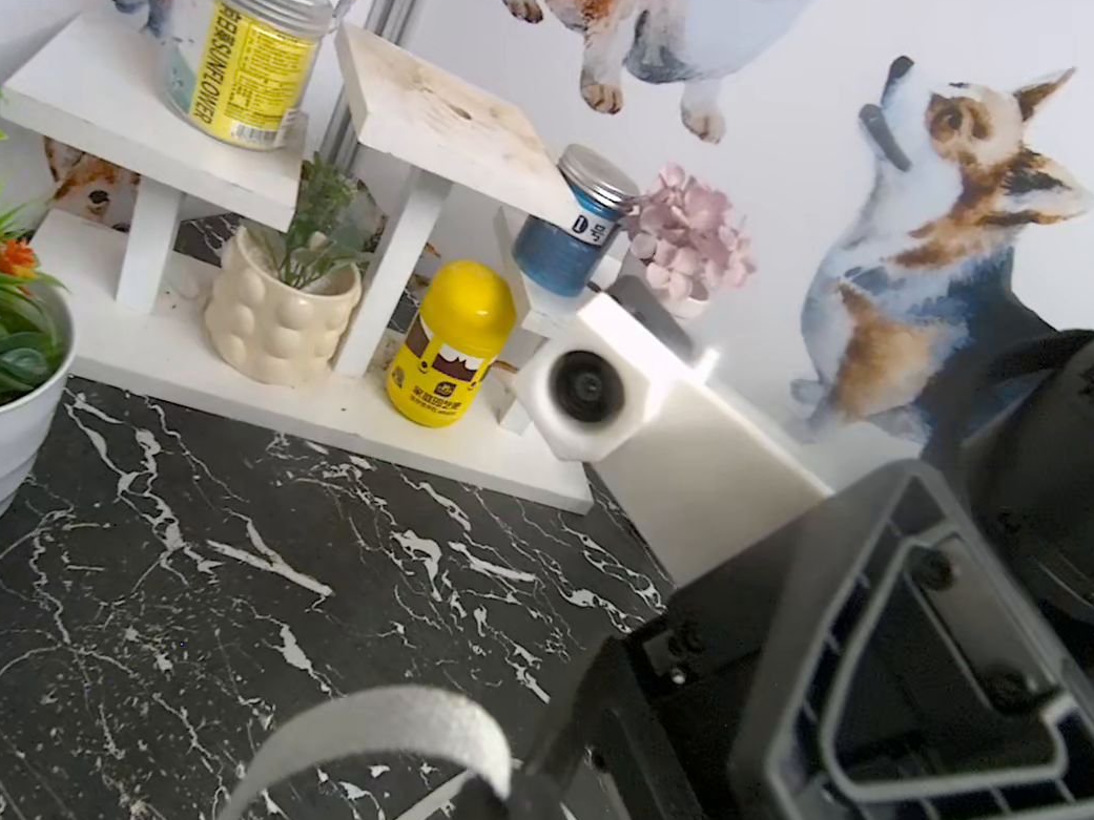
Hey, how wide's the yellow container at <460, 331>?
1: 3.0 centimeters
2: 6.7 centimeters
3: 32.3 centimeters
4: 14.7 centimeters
2
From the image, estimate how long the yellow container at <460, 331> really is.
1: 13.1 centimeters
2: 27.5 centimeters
1
